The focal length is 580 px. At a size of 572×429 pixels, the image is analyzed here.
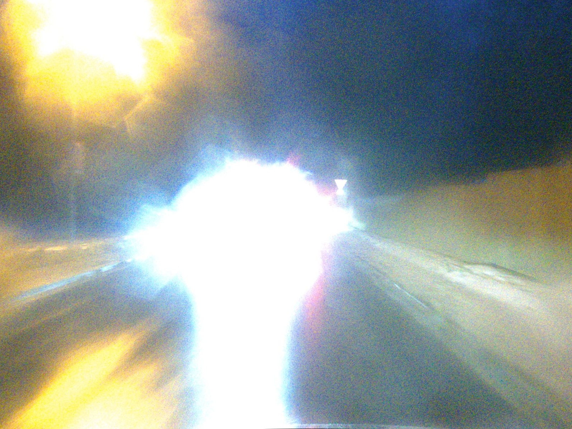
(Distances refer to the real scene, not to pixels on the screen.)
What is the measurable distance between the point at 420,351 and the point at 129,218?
50.2 metres

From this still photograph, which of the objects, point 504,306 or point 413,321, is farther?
point 504,306

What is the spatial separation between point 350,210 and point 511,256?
28096 millimetres

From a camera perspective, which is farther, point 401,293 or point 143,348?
point 401,293

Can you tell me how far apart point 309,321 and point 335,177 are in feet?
107

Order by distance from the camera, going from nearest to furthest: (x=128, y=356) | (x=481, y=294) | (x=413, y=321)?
(x=128, y=356) < (x=413, y=321) < (x=481, y=294)

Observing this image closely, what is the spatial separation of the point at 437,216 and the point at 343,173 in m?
21.9

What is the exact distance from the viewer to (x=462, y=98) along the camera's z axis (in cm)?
4430

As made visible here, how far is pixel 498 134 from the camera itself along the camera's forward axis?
4304cm

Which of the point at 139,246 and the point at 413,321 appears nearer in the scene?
the point at 413,321

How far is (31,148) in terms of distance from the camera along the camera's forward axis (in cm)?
5049

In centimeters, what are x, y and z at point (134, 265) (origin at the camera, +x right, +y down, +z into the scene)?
(-402, 129, 1559)

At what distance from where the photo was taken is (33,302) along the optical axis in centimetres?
942

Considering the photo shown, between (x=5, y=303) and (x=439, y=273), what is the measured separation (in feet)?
29.1

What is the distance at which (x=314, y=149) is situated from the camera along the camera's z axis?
4022cm

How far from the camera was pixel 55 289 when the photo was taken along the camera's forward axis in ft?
35.6

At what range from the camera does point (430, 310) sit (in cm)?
853

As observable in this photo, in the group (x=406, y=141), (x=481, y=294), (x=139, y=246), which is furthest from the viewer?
(x=406, y=141)

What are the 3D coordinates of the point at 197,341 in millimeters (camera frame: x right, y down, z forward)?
(-1010, 1391, 6690)

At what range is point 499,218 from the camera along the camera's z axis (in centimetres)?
1293

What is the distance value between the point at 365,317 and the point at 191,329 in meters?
2.47

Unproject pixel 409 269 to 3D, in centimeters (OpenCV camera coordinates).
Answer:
(305, 128, 1410)

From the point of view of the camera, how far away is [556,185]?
33.3 feet
